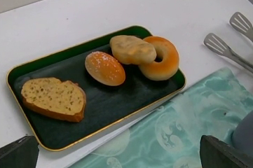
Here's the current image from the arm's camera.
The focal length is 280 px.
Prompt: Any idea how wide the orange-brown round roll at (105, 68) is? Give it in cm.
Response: 5.4

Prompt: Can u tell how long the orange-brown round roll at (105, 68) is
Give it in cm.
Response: 8.3

